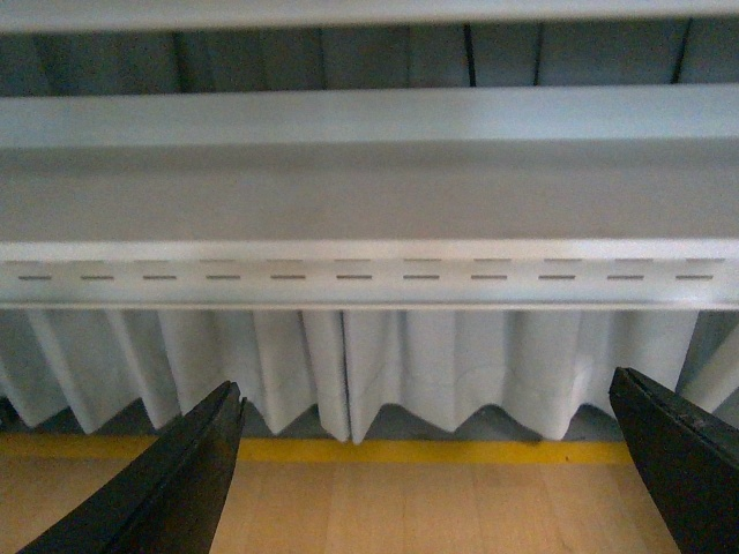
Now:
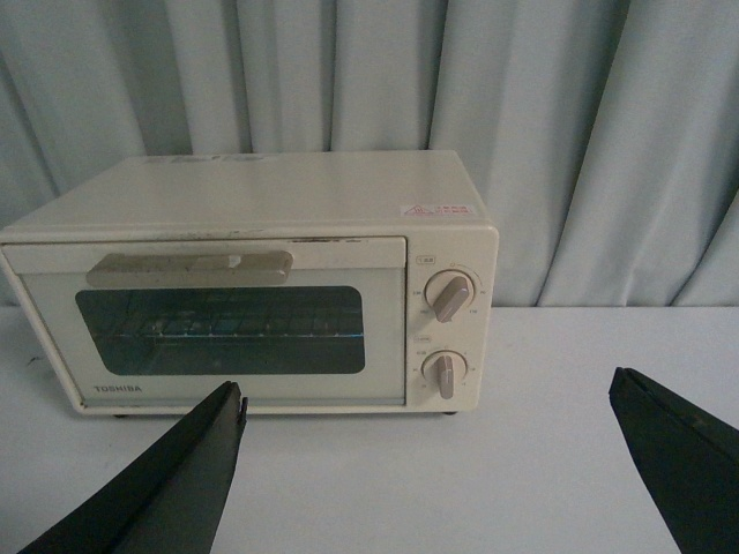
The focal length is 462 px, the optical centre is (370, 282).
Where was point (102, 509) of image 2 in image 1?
on the gripper
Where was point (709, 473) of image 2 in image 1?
on the gripper
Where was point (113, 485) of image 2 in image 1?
on the gripper
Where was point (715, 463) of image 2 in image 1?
on the gripper
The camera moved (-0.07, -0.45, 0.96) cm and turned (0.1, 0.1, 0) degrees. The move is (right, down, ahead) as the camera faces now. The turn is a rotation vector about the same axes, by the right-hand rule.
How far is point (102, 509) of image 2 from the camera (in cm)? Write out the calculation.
In image 1: it moves with the camera, so can't triangulate
Estimated depth ~ 6.4 cm
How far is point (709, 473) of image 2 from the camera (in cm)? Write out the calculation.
In image 1: it moves with the camera, so can't triangulate
Estimated depth ~ 7.4 cm
